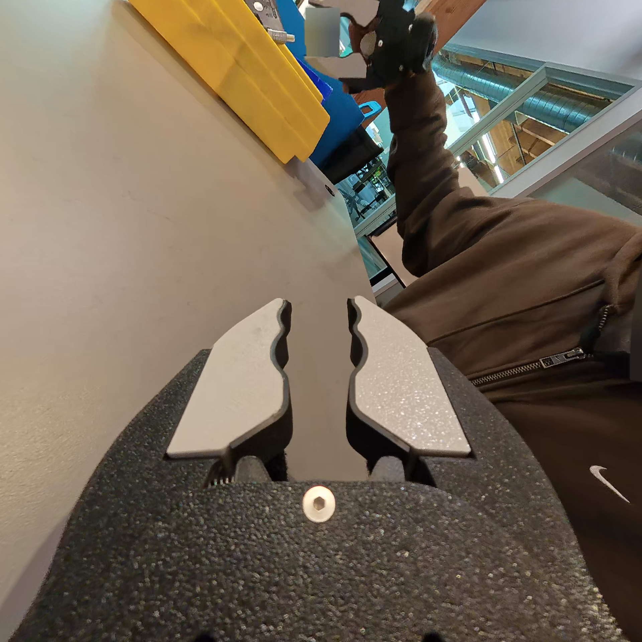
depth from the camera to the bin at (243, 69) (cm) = 37.3
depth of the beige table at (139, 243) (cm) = 16.4
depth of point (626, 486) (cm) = 19.7
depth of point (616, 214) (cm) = 171.0
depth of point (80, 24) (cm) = 23.6
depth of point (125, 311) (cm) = 13.7
